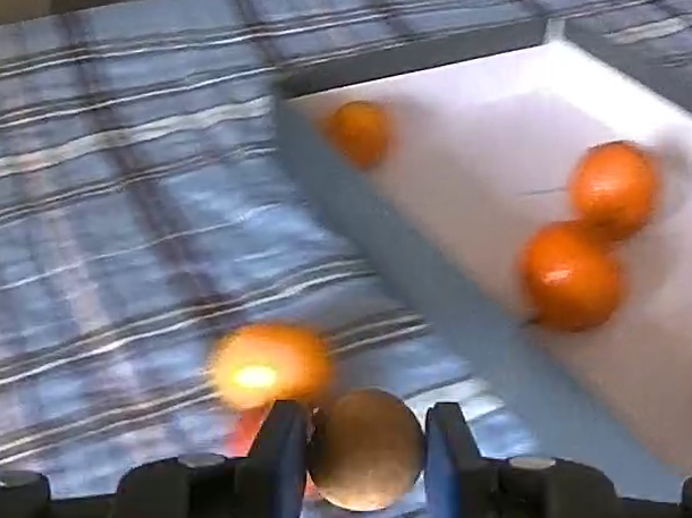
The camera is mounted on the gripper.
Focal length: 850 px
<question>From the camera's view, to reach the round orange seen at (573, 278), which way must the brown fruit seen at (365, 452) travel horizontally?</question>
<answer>right</answer>
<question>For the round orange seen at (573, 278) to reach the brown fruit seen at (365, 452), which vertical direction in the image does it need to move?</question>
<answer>down</answer>
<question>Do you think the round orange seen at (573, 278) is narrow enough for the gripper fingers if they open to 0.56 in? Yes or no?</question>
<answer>No.</answer>
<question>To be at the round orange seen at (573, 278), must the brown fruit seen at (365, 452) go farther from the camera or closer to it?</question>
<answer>farther</answer>
